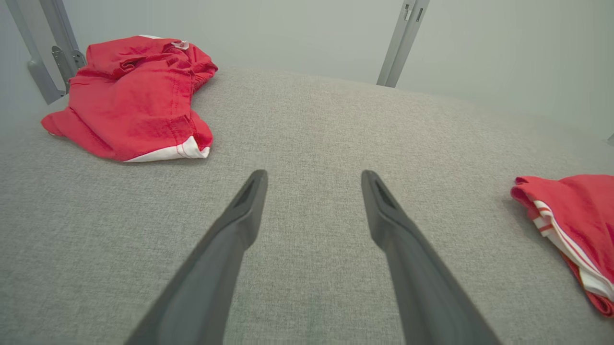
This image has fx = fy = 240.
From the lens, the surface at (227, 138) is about 9.4 inches away.
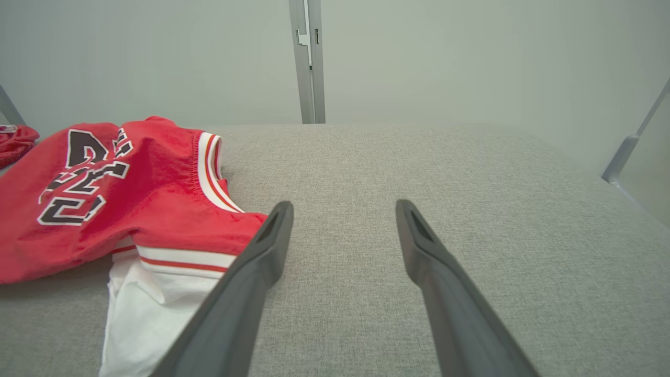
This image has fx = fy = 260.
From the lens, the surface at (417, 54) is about 25.6 inches away.
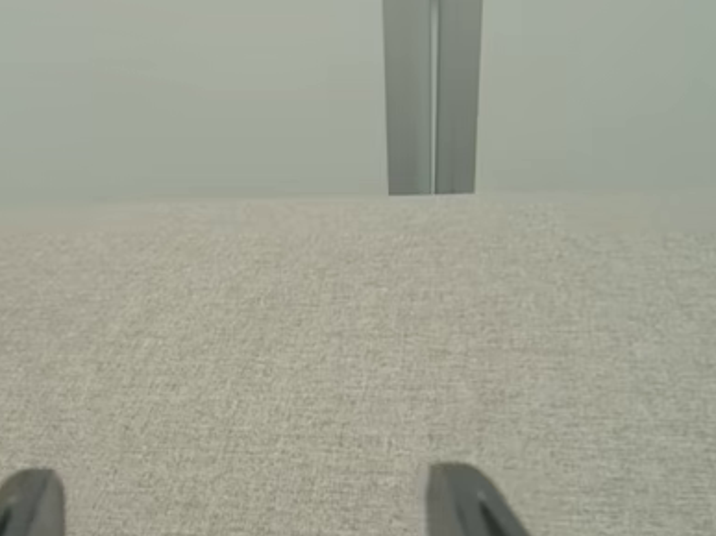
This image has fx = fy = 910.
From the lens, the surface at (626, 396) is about 11.7 inches away.
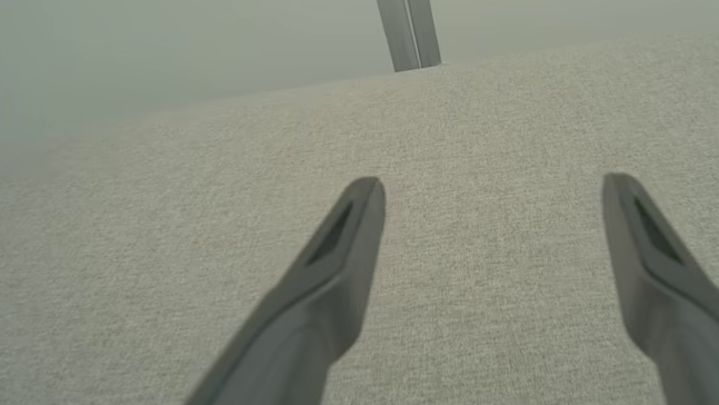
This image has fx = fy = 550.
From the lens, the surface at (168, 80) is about 32.6 inches away.
